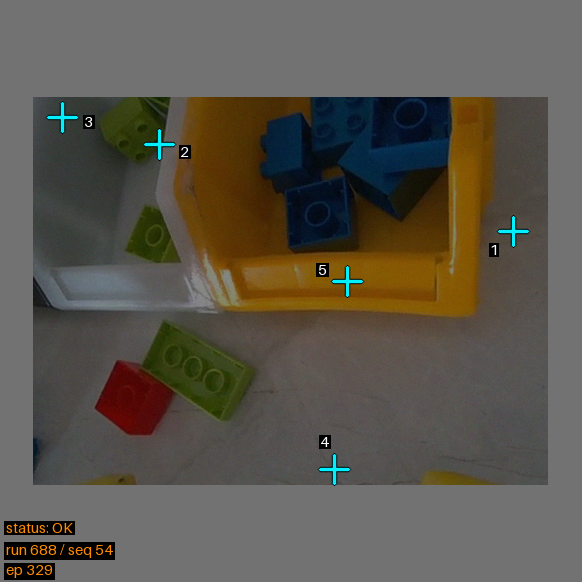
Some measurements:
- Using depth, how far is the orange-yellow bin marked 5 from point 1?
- 82 millimetres
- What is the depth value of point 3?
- 283 millimetres
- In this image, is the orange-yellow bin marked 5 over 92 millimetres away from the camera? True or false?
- true
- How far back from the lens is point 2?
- 317 millimetres
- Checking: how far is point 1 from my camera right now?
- 222 millimetres
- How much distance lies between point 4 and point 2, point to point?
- 231 millimetres
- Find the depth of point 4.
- 225 millimetres
